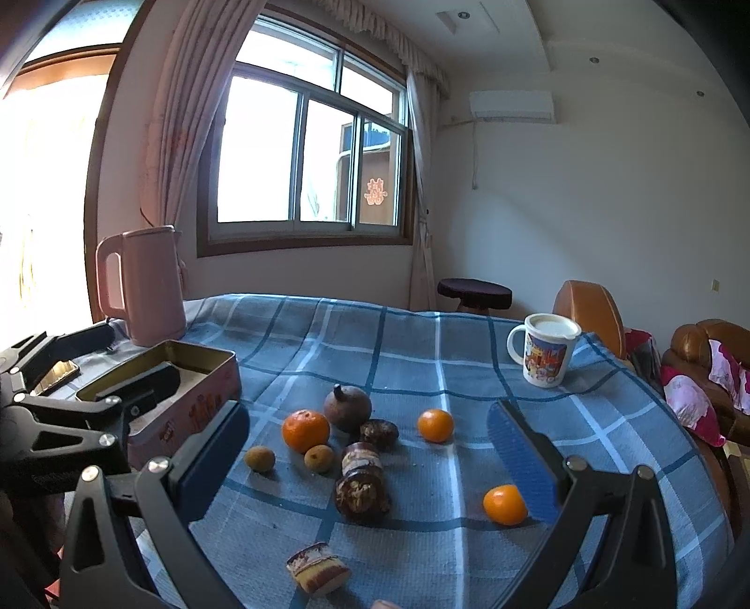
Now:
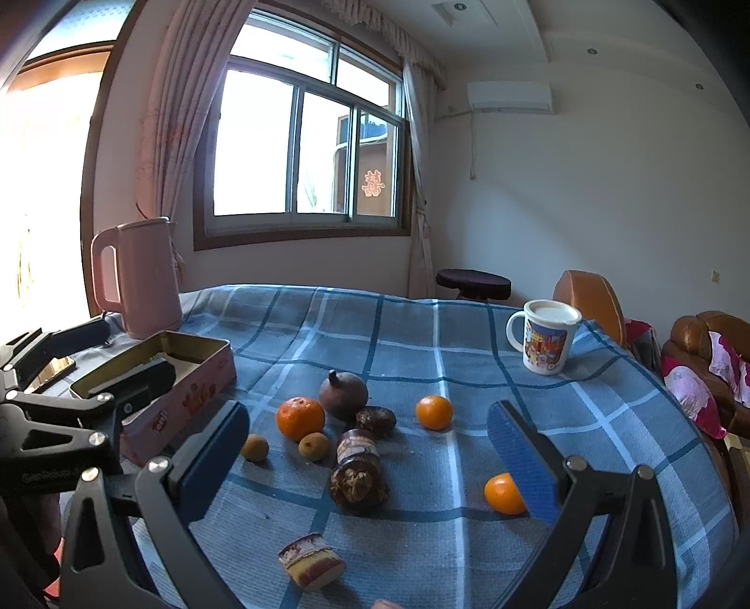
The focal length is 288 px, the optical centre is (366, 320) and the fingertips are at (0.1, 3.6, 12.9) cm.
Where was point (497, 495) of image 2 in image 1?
[496, 506]
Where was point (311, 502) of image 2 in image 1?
[316, 512]
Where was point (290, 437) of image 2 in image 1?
[296, 449]
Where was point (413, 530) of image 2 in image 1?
[415, 539]
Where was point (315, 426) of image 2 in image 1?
[320, 438]
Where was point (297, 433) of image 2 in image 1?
[303, 445]
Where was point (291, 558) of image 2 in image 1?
[299, 566]
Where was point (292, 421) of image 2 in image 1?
[298, 433]
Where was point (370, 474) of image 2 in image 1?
[374, 486]
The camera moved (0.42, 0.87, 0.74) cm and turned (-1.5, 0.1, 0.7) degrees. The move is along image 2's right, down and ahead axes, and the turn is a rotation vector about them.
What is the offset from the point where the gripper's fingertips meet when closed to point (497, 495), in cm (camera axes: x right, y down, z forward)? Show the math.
Same point in image 1: (496, 506)
Lens distortion: too large to triangulate
Estimated depth: about 17.0 cm
Right of the camera: about 9.9 cm
Down from the camera: about 13.2 cm
Offset = (right, down, depth) - fingertips = (9.9, 13.2, 17.0) - (0.1, 3.6, 12.9) = (9.8, 9.6, 4.1) cm
Between the fingers? no
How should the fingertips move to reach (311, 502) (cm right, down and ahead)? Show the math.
Same point in image 1: (316, 512)
Lens distortion: too large to triangulate
Estimated depth: about 18.8 cm
Right of the camera: about -4.3 cm
Down from the camera: about 14.1 cm
Offset = (right, down, depth) - fingertips = (-4.3, 14.1, 18.8) - (0.1, 3.6, 12.9) = (-4.4, 10.5, 5.9) cm
Between the fingers? no
